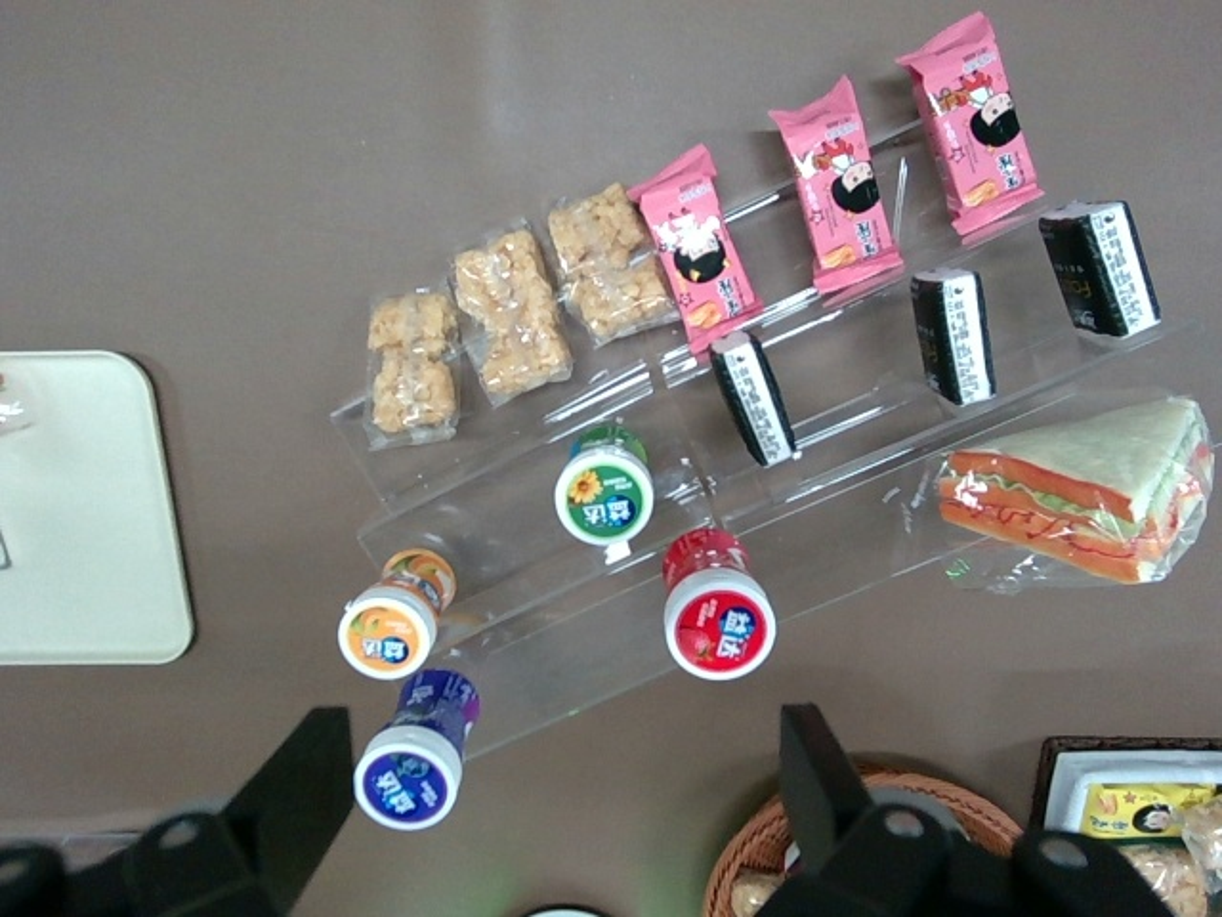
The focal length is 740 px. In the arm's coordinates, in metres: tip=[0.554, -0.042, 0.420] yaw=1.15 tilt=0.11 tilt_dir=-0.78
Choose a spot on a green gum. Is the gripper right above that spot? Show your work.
Green gum: pixel (606, 493)
Going straight down, the gripper lands at: (630, 401)
Offset right in the image ≈ -0.010 m
Offset up in the image ≈ -0.027 m
Image right, in the arm's axes = (cos(yaw), sin(yaw)) = (cos(1.15), sin(1.15)) = (0.408, 0.913)
Image up, in the arm's axes = (-sin(yaw), cos(yaw)) = (-0.913, 0.408)
Move = offset right * image right + offset up * image up = -0.010 * (0.408, 0.913) + (-0.027) * (-0.913, 0.408) = (0.021, -0.020) m
Target = tip + move = (0.554, -0.042) + (0.021, -0.020) = (0.575, -0.062) m
Length of the move = sqrt(0.021^2 + (-0.020)^2) = 0.029 m
Lined up (within 0.02 m)? 0.029 >= 0.02, so no
